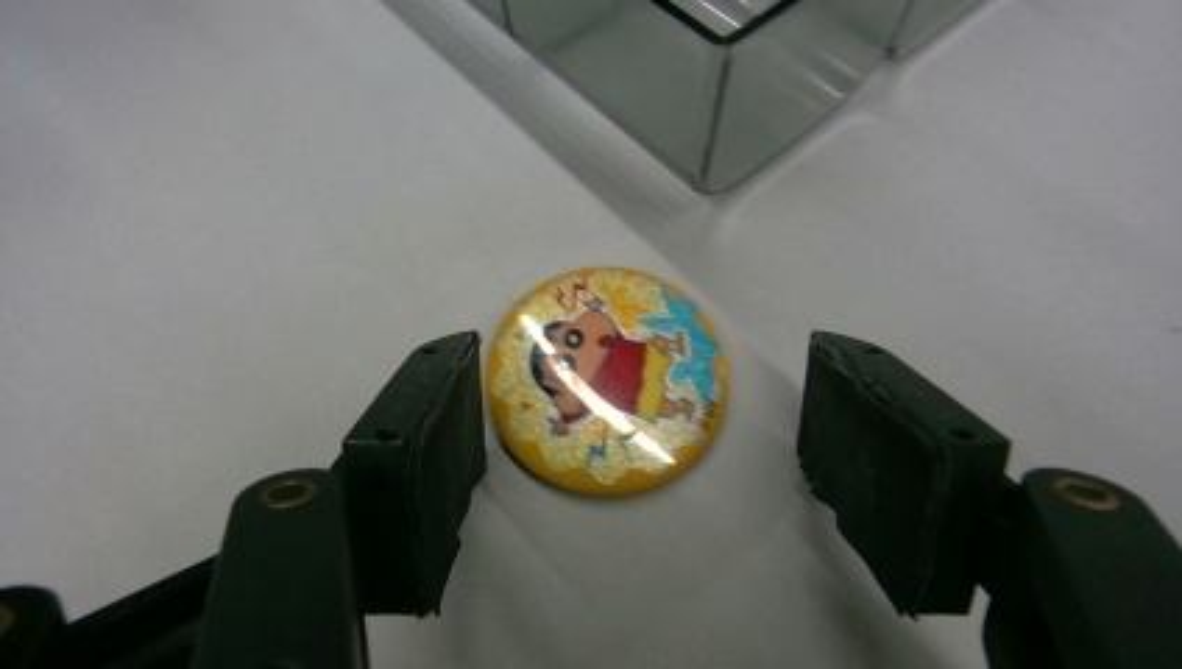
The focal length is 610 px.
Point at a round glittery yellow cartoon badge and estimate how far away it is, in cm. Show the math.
Pixel: (606, 383)
Endpoints: (606, 268), (606, 494)
Size in the image = 494 − 268 = 226 px
True size ≈ 4.2 cm
Depth = focal length × true size ÷ size in the image = 610 × 4.2 ÷ 226 = 11.3 cm
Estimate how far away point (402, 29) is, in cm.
16.1
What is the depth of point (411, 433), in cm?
6.4
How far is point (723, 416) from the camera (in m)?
0.108
